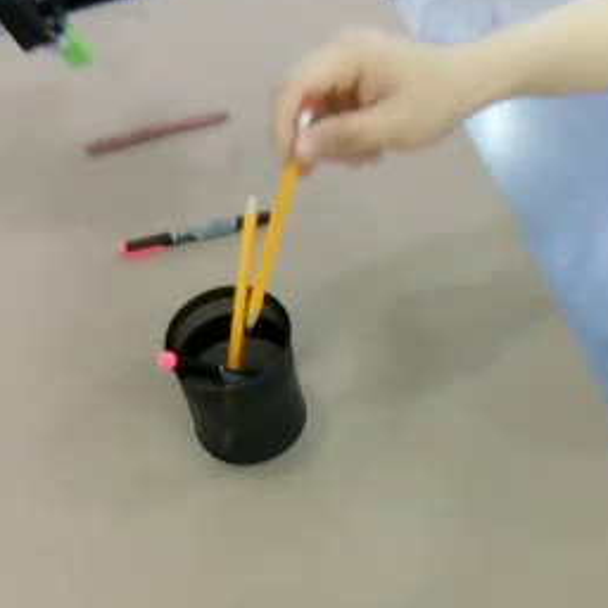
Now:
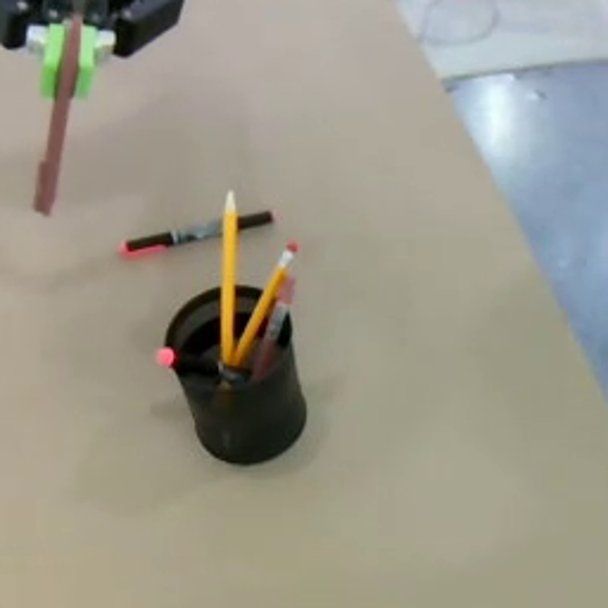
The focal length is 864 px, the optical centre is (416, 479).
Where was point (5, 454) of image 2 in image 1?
[5, 454]
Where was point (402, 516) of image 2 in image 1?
[402, 516]
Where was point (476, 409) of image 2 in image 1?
[475, 409]
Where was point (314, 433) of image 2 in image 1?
[314, 432]
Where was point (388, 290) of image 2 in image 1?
[387, 291]
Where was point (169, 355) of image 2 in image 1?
[171, 356]
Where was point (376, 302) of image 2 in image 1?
[375, 303]
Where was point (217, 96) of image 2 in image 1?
[216, 96]
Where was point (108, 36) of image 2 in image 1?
moved
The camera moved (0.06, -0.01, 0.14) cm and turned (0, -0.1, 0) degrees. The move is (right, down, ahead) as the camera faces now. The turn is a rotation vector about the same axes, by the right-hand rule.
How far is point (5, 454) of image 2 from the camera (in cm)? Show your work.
Match in image 1: (5, 454)
Lens distortion: too large to triangulate
Depth by eye: about 60.0 cm
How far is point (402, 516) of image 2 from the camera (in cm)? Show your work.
Match in image 1: (402, 516)
Lens distortion: small
With the camera's turn undone = (402, 516) rotated by (0, 0.1, 0) degrees = (404, 516)
Parallax in x = 404 - 402 = 2 px, too small to triangulate
Depth by eye: about 58.1 cm
